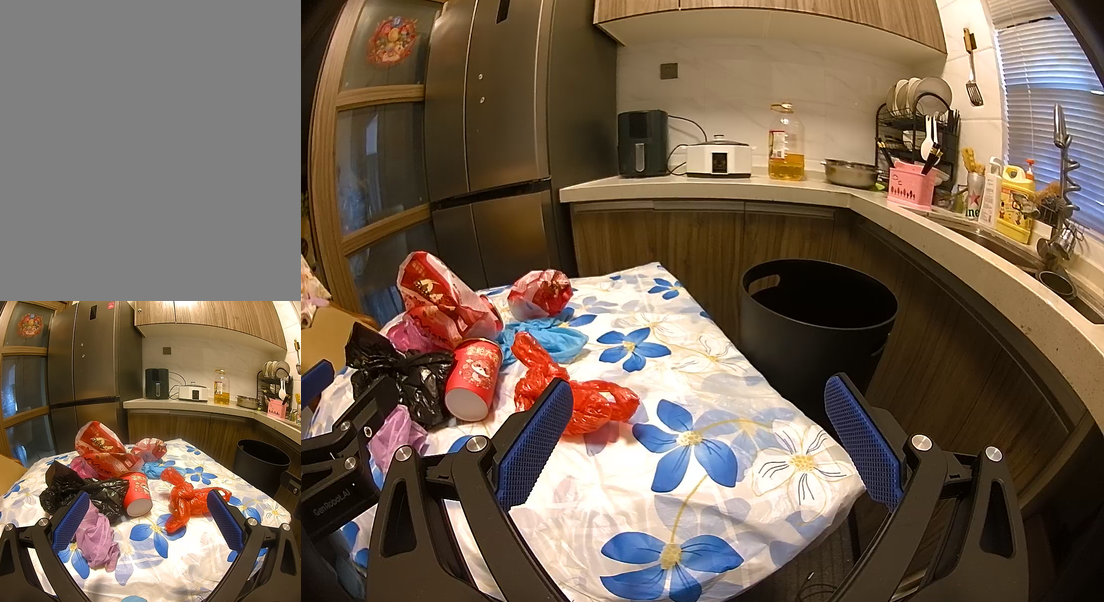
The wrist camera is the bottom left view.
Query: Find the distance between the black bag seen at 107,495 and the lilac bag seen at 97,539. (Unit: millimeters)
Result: About 90 millimeters
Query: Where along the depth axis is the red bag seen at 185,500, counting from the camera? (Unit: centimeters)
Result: About 25.3 centimeters
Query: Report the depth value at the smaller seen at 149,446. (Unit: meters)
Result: About 0.403 meters
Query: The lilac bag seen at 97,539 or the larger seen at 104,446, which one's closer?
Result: The lilac bag
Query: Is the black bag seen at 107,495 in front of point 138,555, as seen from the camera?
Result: No
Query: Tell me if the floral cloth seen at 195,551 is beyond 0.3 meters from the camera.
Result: No
